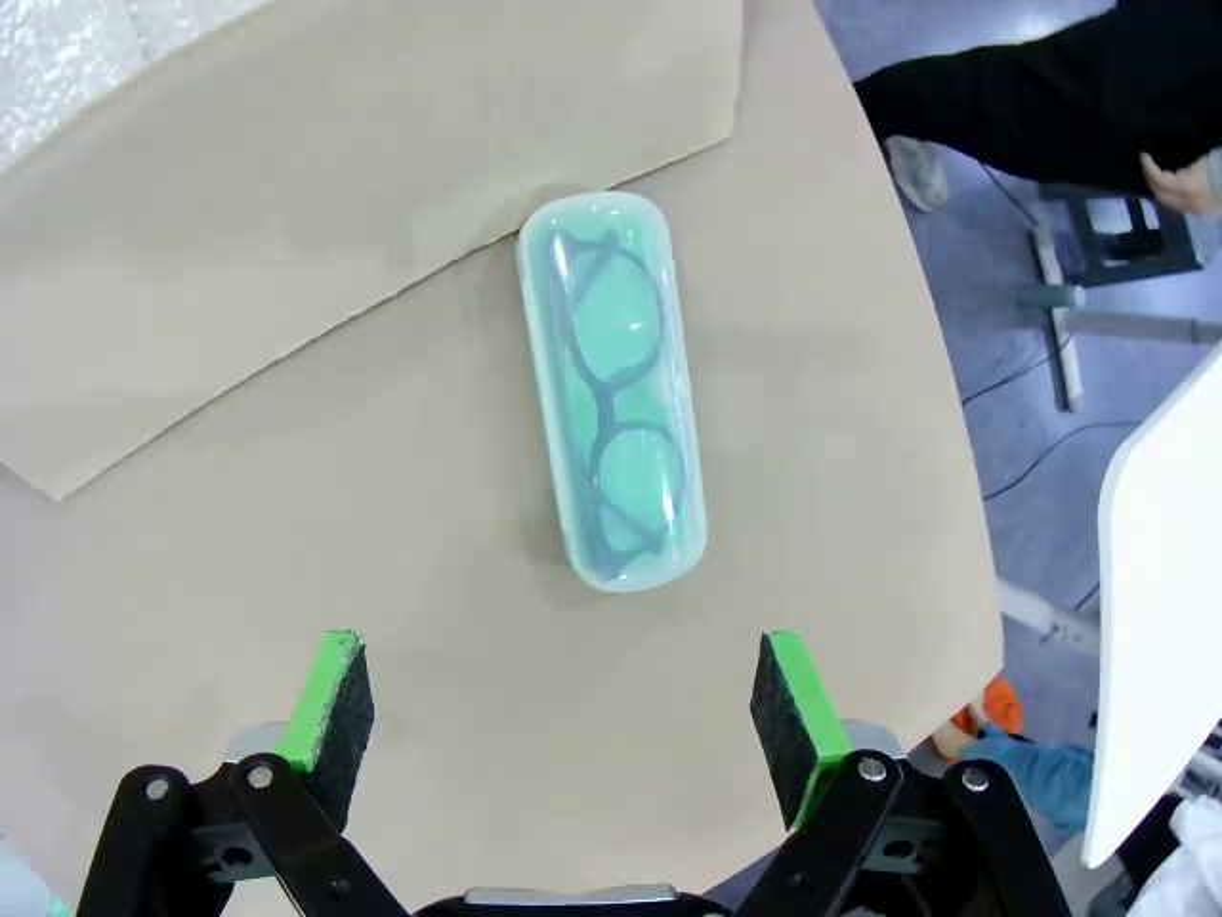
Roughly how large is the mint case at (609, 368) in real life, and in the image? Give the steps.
True size ≈ 16.1 cm
Edges: (586, 193), (640, 590)
Apparent size = √((640 - 586)² + (590 - 193)²) = 401 px
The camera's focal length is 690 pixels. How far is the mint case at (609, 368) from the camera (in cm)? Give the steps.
Depth = focal length · true size / apparent size = 690 · 16.1 / 401 = 27.7 cm
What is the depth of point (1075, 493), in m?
1.670
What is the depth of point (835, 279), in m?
0.317
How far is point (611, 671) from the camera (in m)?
0.320
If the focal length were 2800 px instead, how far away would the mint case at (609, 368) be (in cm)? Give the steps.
Depth = focal length · true size / apparent size = 2800 · 16.1 / 401 = 112.4 cm
